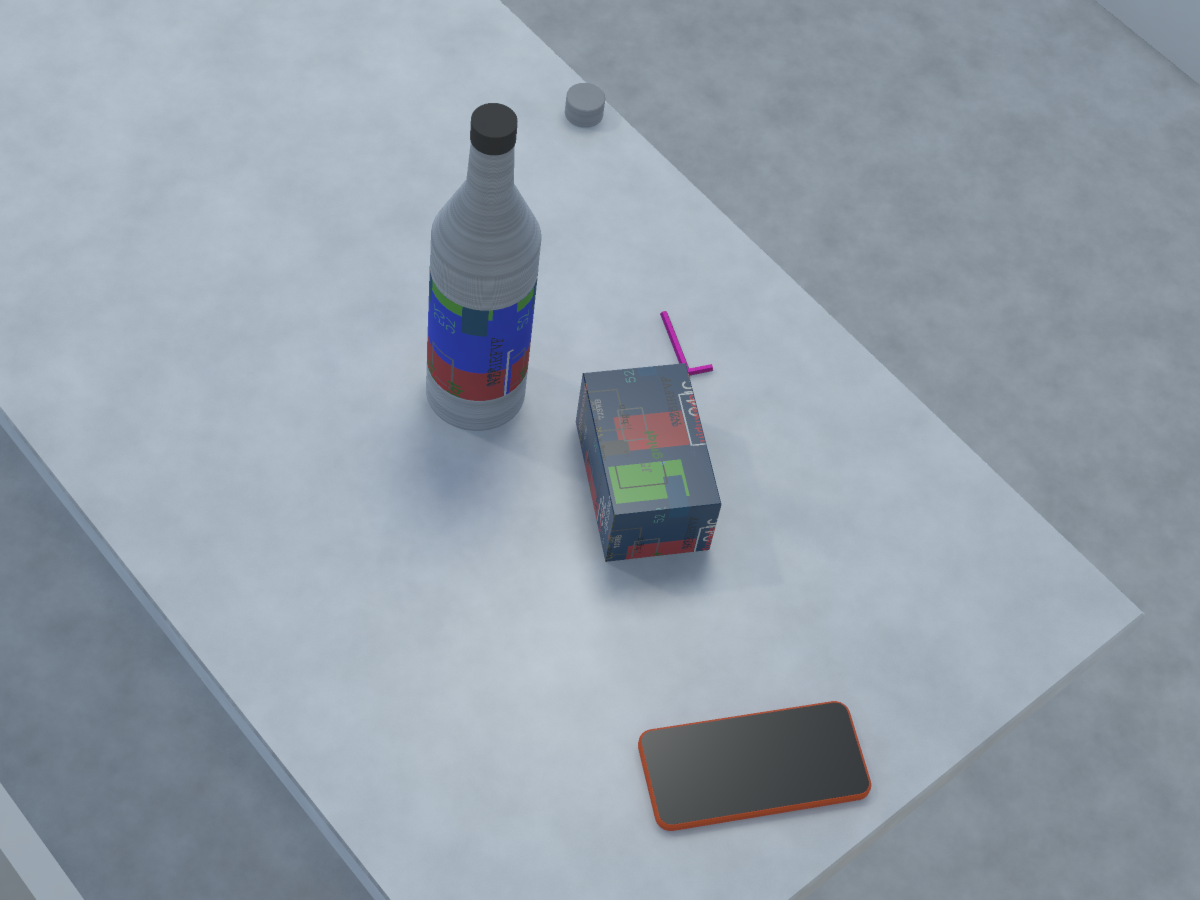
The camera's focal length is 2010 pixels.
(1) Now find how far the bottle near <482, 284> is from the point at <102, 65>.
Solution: 51 cm
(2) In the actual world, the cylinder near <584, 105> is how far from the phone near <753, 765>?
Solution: 60 cm
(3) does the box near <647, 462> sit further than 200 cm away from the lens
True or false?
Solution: False
